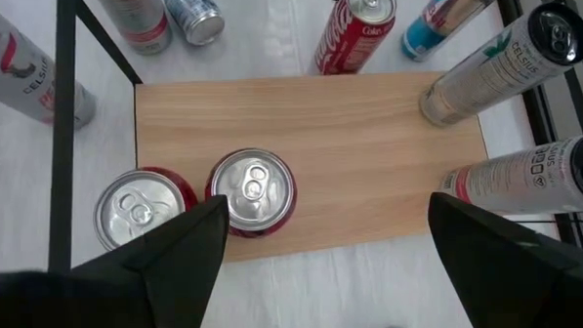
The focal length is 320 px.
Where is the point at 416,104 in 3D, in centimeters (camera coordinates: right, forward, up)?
(15.3, 38.2, 7.2)

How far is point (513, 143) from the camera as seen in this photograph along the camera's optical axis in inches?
17.59

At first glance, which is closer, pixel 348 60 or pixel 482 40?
pixel 348 60

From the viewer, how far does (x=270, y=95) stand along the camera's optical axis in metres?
0.36

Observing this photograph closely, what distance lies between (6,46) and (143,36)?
0.14m

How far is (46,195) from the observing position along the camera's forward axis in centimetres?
34.3

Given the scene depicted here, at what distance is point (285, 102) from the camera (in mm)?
358

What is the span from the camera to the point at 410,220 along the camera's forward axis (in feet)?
1.16

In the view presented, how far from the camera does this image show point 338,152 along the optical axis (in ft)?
1.17

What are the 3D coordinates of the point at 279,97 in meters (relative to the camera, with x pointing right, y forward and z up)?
(-0.013, 0.358, 0.076)

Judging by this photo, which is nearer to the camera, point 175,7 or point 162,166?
point 162,166

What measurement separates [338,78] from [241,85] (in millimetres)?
114

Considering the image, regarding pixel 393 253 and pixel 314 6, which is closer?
pixel 393 253

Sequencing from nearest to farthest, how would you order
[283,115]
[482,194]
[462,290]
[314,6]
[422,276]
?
[462,290], [482,194], [283,115], [422,276], [314,6]

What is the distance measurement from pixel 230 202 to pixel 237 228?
0.058ft

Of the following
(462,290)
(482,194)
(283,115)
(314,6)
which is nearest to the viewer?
(462,290)

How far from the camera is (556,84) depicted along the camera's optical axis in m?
0.46

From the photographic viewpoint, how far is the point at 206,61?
0.40 metres

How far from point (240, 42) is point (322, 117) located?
0.16 metres

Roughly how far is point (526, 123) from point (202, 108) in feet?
1.50

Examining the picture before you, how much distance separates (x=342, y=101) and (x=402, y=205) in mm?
138

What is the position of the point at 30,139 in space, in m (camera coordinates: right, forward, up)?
(-0.289, 0.352, 0.028)

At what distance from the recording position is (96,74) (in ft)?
1.23
